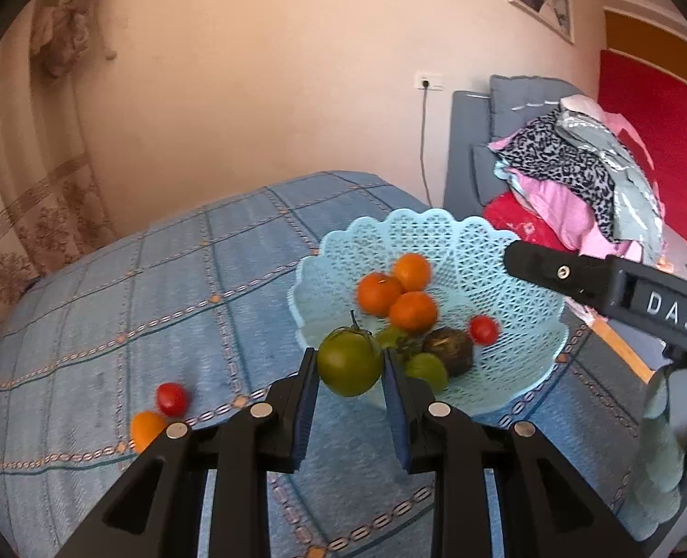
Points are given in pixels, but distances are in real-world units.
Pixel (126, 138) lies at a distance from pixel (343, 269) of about 106.7 centimeters.
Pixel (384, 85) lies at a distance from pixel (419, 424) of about 135.1 centimeters.
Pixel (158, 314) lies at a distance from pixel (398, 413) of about 29.0 centimeters.
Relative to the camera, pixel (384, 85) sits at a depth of 105.6 centimeters.
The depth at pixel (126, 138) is 72.8 centimeters.
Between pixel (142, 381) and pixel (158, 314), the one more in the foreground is pixel (142, 381).
